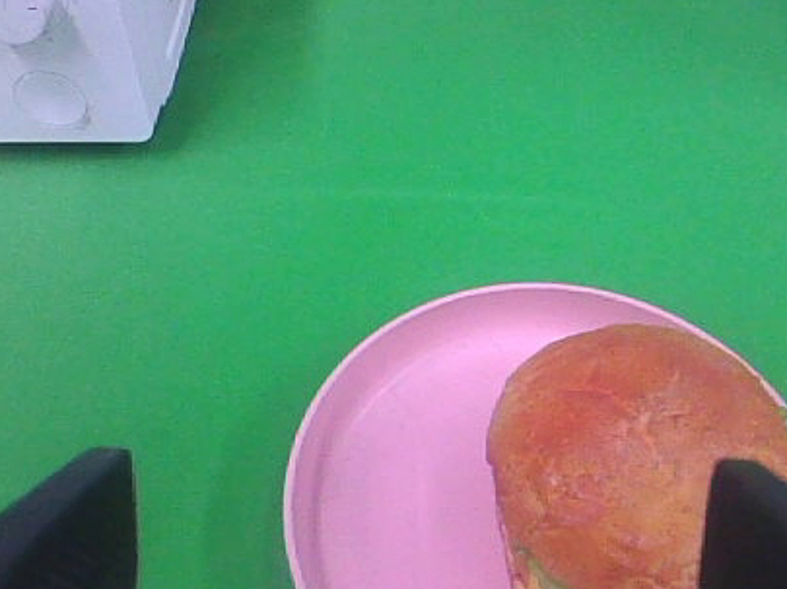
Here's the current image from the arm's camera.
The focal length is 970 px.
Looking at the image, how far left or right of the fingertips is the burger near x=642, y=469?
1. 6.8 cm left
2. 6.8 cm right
2. 6.8 cm right
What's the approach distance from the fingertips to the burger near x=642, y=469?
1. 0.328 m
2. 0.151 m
2. 0.151 m
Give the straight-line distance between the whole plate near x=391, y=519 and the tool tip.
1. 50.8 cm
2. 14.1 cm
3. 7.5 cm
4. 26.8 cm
4. 26.8 cm
